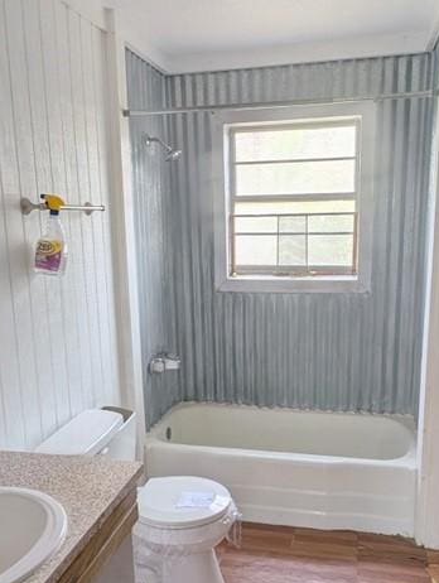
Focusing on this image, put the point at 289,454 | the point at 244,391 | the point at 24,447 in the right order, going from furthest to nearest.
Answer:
the point at 244,391
the point at 289,454
the point at 24,447

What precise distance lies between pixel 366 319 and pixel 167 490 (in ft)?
5.02

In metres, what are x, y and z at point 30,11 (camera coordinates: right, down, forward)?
(-0.66, -0.98, 1.88)

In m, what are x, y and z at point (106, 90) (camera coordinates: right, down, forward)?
(-0.52, -0.92, 2.43)

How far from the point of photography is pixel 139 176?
2.83m

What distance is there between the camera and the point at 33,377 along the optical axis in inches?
74.6

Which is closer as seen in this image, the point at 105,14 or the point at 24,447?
the point at 24,447

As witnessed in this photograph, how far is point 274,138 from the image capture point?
3107 millimetres

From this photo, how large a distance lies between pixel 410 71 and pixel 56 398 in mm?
2448

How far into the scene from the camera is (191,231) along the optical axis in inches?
126

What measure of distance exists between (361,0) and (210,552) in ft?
8.05

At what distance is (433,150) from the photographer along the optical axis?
2406 millimetres

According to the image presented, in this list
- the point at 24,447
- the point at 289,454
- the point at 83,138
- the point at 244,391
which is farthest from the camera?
the point at 244,391

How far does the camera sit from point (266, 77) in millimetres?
3012

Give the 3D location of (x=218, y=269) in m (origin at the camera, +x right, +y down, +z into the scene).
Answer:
(0.00, -0.13, 3.19)

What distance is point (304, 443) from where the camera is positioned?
318cm

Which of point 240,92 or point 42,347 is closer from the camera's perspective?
point 42,347

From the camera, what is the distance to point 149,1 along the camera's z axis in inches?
90.9

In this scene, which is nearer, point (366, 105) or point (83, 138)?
point (83, 138)

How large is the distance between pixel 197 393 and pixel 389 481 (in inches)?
53.1

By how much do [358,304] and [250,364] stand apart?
2.51 ft

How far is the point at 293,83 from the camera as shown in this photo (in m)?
2.98

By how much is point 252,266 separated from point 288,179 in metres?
0.56
